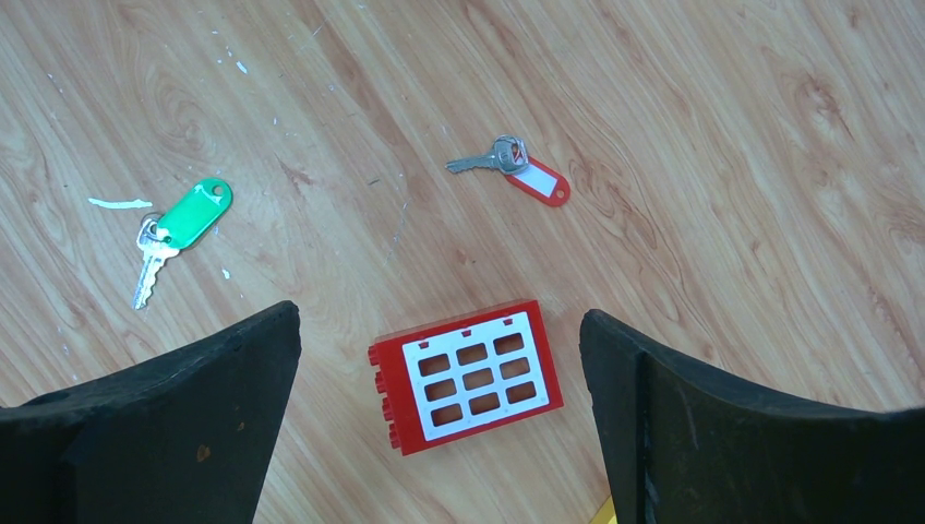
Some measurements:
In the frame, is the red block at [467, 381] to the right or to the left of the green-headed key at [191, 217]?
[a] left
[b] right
b
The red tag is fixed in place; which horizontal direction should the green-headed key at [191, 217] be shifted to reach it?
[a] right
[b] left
a
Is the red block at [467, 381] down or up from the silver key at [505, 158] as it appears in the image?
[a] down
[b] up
a
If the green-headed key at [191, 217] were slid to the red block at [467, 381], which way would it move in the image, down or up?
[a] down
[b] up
a
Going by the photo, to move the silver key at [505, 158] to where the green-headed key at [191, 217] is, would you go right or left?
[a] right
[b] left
b
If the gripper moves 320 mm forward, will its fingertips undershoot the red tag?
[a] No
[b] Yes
a
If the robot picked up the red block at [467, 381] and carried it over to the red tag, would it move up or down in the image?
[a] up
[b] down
a
